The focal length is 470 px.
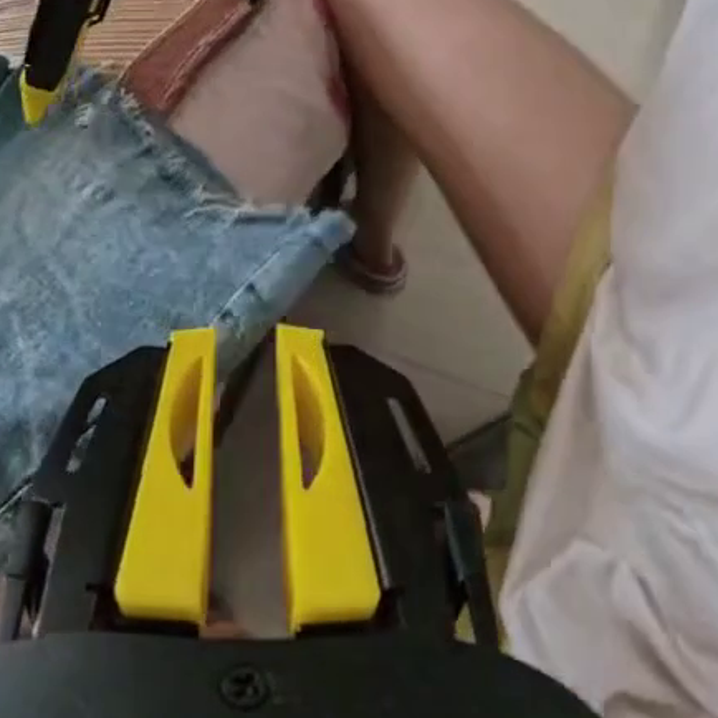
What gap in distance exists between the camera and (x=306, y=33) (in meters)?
0.310

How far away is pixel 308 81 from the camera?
0.310 m

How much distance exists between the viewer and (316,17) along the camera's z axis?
1.034 ft

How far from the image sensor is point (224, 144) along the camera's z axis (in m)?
0.270
